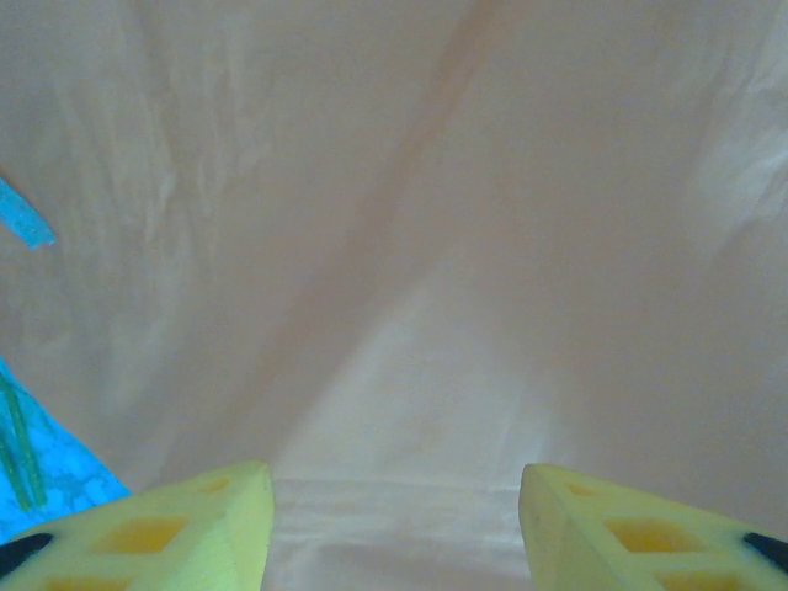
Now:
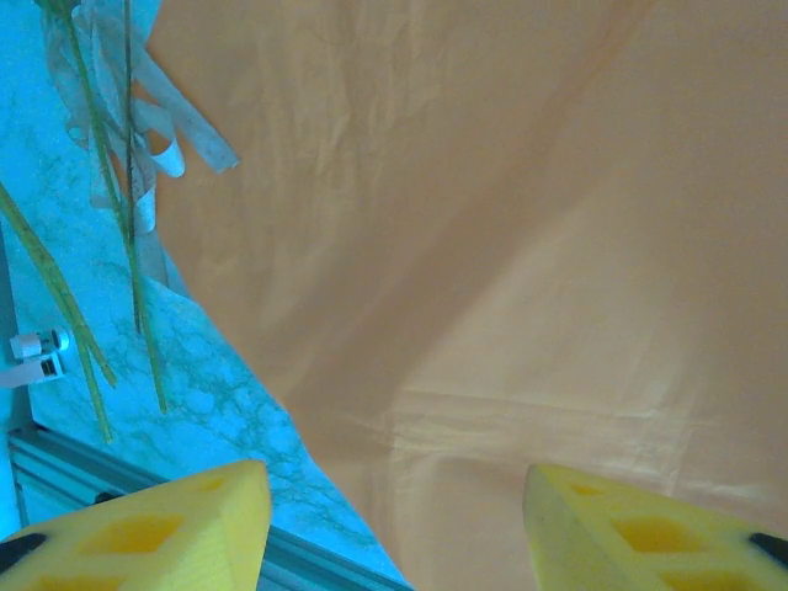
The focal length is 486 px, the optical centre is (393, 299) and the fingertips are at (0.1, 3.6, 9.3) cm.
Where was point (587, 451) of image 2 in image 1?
[467, 527]
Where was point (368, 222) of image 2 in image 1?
[211, 292]
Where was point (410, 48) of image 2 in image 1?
[233, 100]
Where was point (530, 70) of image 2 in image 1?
[364, 128]
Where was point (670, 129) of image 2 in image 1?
[513, 194]
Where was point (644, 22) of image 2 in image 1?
[474, 82]
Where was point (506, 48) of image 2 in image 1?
[336, 103]
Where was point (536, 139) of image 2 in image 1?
[379, 201]
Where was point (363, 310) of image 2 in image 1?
[217, 391]
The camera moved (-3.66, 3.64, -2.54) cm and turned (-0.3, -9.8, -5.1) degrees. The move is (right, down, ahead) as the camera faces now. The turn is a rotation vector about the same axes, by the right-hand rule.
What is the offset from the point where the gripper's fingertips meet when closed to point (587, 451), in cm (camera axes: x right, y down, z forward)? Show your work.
Match in image 1: (467, 527)
Lens distortion: small
Corrected for the turn = (467, 527) rotated by (0.3, 9.8, 5.1) degrees = (533, 542)
Shift in y = 542 − 451 = 91 px
Pixels from centre = 542 − 299 = 243 px
Depth = (focal length × move down − pixels from centre × move ahead) / shift = (486 × 3.64 − 243 × (-2.54)) / 91 = (1769.04 − (-617.22)) / 91 = 2386.26 / 91 = 26.2 cm
Right of the camera = (x − centre x) × depth / focal length = (587 − 393) × 26.2 / 486 = 10.5 cm
Down from the camera = (y − centre y) × depth / focal length = (451 − 299) × 26.2 / 486 = 8.2 cm
From the fingertips = (right, down, depth) − fingertips = (10.5, 8.2, 26.2) − (0.1, 3.6, 9.3) = (10.4, 4.6, 16.9) cm
Between the fingers? no
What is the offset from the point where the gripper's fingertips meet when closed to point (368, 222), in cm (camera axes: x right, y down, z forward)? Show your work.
Match in image 1: (211, 292)
Lens distortion: small
Corrected for the turn = (211, 292) rotated by (0.3, 9.8, 5.1) degrees = (302, 278)
Shift in x = 302 − 368 = -66 px
Pixels from centre = 302 − 393 = -91 px
Depth = (focal length × move right − pixels from centre × move ahead) / shift = (486 × (-3.66) − (-91) × (-2.54)) / (-66) = (-1778.76 − 231.14) / (-66) = -2009.9 / (-66) = 30.5 cm
Right of the camera = (x − centre x) × depth / focal length = (368 − 393) × 30.5 / 486 = -1.6 cm
Down from the camera = (y − centre y) × depth / focal length = (222 − 299) × 30.5 / 486 = -4.8 cm
From the fingertips = (right, down, depth) − fingertips = (-1.6, -4.8, 30.5) − (0.1, 3.6, 9.3) = (-1.7, -8.4, 21.2) cm
Between the fingers? no
